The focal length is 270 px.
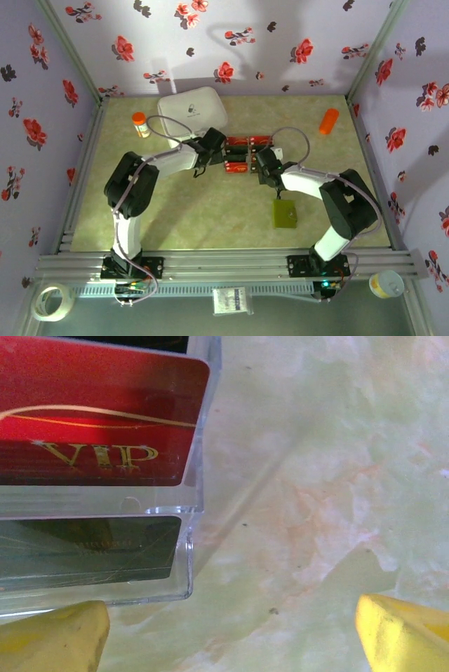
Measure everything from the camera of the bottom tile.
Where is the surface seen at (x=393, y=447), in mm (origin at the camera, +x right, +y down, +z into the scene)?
(100, -34, 163)

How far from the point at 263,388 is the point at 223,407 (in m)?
0.026

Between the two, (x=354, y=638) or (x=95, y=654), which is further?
(x=354, y=638)

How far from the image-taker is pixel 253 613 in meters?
0.123

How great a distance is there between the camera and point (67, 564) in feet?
0.269

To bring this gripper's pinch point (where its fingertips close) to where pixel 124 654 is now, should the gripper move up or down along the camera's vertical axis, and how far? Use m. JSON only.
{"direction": "down", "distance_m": 0.022}

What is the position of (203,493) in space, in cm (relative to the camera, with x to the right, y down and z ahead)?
(-1.0, -0.5, 12.5)

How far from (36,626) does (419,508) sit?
191 mm

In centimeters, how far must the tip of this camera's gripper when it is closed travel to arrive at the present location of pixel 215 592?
2.8

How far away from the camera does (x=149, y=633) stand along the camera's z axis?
0.110 meters

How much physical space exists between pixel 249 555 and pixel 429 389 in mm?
170

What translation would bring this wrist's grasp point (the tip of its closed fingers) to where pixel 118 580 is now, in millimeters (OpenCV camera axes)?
(-42, -8, 7)

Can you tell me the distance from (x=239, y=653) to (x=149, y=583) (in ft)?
0.164

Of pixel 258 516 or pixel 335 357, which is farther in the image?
pixel 335 357

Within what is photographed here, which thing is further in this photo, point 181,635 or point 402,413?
point 402,413

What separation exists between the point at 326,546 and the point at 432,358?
160 millimetres

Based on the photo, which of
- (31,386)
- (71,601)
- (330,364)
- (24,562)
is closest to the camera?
(31,386)

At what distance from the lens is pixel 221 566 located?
122 mm

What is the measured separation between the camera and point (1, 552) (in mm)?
70

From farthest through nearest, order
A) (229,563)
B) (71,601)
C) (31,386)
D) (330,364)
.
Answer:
(330,364)
(229,563)
(71,601)
(31,386)

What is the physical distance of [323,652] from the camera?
0.129 m

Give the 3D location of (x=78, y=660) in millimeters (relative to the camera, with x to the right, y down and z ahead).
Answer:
(-43, 45, 78)

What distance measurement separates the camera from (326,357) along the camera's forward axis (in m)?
0.159

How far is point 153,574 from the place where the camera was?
100mm

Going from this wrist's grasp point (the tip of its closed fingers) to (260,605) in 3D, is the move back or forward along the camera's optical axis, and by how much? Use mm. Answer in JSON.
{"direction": "forward", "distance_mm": 31}

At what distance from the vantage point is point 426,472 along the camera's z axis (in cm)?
16.8
